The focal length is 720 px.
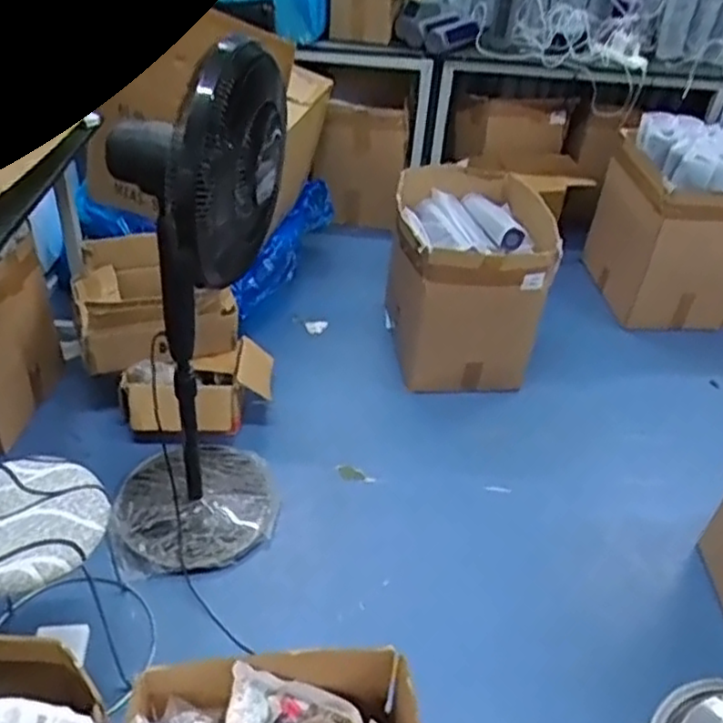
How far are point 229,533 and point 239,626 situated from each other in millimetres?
227

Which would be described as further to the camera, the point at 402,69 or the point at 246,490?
the point at 402,69

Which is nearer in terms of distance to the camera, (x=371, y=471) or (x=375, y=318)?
(x=371, y=471)

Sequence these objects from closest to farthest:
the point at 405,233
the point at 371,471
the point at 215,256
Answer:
1. the point at 215,256
2. the point at 405,233
3. the point at 371,471

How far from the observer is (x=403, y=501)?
231.3 centimetres

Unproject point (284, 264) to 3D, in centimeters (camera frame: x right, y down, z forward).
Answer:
(-27.9, -35.2, 259.7)

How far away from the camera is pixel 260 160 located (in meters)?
1.205

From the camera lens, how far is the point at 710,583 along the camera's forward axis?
6.169ft

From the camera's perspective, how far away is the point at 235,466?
196.3 centimetres

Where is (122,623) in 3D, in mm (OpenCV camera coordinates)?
(-536, 586, 1601)

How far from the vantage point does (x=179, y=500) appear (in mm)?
1818

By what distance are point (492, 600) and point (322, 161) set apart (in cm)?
174.0

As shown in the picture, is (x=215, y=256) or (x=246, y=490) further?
(x=246, y=490)

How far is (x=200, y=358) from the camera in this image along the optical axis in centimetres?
208.4

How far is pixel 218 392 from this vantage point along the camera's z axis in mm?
1996

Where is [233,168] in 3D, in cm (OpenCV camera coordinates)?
(-20.0, -30.2, 112.1)

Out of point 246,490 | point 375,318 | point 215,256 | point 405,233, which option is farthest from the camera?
point 375,318

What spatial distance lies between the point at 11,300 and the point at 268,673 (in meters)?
1.334

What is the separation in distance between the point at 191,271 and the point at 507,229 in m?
1.343

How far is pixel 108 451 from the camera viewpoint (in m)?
2.060

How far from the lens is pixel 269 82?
3.895ft

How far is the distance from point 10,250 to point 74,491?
861mm

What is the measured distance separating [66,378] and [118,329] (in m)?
0.456
